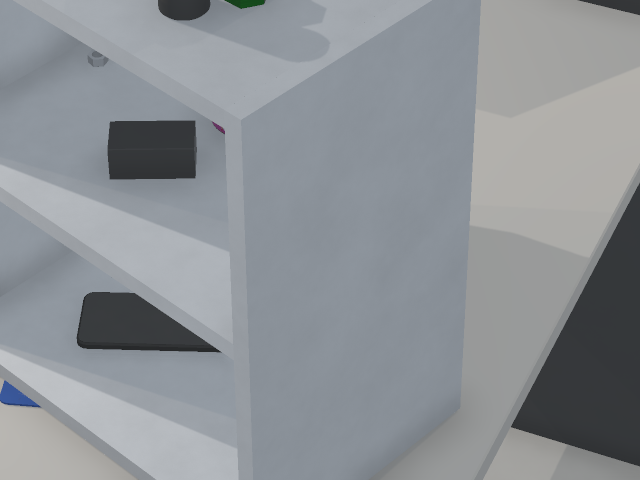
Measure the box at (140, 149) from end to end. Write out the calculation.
Actual span ≈ 7.4 cm
Edge pixels: (107, 150), (196, 149)
Span in the image = √((196 - 107)² + (150 - 149)²) = 89 px
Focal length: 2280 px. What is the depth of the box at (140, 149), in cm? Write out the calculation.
Distance from the camera = focal length · actual span / span in the image = 2280 · 7.4 / 89 = 189.6 cm
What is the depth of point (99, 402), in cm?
205.0
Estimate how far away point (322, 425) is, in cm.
189.7
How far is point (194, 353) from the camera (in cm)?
209.8
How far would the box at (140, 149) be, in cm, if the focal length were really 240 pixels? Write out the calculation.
Distance from the camera = focal length · actual span / span in the image = 240 · 7.4 / 89 = 20.0 cm
